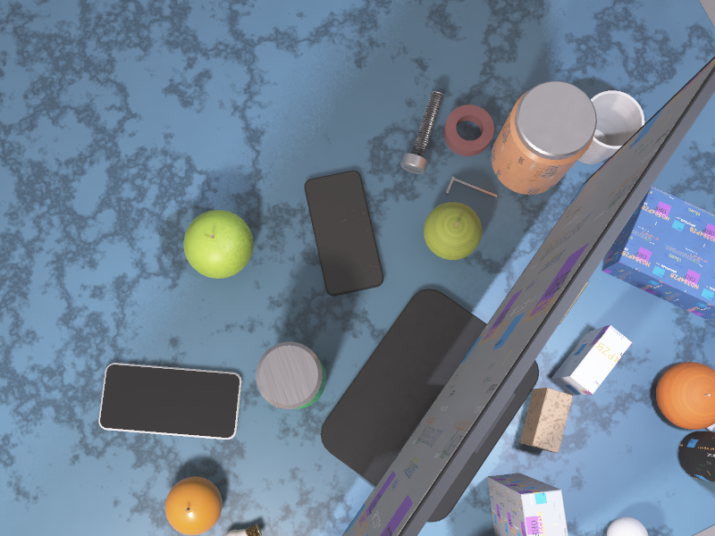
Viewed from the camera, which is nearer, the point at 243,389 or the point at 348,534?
the point at 348,534

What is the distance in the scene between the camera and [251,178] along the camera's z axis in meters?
0.939

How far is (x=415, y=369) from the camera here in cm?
89.1

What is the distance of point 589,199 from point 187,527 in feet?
1.701

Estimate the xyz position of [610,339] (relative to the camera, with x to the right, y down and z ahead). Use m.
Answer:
(0.264, 0.074, 0.825)

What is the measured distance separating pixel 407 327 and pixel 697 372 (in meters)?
0.313

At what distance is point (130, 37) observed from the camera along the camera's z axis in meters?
0.969

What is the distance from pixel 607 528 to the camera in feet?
2.860

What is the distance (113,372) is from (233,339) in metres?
0.138

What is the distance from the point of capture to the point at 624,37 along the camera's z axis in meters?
0.972

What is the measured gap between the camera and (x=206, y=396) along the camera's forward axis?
886 mm

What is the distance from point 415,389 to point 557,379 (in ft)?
0.515

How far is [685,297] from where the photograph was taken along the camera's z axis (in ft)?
2.853

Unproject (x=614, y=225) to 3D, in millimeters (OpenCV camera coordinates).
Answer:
(156, -26, 482)

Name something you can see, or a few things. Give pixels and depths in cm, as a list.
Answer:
- box (592, 361): 82.1 cm
- phone (171, 401): 88.5 cm
- monitor (495, 355): 57.8 cm
- hex key (467, 185): 93.4 cm

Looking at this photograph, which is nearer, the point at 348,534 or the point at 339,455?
the point at 348,534

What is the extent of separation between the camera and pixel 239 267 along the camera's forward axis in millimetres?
877

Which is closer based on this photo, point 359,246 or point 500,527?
point 500,527
